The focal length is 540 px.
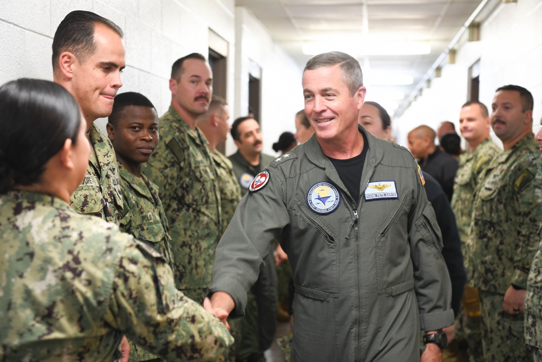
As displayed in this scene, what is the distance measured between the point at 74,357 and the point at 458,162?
189 inches

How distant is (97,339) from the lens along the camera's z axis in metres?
1.16

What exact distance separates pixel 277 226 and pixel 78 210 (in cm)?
63

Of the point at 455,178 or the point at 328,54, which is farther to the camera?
the point at 455,178

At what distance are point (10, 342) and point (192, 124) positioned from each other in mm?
2337

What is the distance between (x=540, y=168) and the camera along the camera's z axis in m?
2.94

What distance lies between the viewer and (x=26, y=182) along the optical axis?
1102 mm

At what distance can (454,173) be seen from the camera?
506 centimetres

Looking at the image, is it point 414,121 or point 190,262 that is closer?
point 190,262

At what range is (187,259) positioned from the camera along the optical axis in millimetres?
2893

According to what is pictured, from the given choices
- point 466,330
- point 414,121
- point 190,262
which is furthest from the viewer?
point 414,121

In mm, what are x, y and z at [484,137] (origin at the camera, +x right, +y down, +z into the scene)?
(1830, -372, 4668)

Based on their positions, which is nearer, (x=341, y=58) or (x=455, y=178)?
(x=341, y=58)

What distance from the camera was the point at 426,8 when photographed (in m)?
5.95

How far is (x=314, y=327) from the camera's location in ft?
6.03

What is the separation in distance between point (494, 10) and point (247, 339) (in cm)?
450

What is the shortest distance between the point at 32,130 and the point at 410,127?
53.0 feet

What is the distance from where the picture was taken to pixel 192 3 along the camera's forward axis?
13.9 ft

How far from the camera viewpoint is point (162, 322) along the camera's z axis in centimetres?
116

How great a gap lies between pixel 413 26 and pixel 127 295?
6.53 m

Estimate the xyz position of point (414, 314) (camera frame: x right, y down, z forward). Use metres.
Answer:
(0.50, 0.46, 1.89)

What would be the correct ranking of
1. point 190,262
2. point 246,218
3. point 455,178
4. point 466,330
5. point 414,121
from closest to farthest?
point 246,218, point 190,262, point 466,330, point 455,178, point 414,121

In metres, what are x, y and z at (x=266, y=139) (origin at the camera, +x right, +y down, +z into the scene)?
(-0.06, -0.57, 7.49)
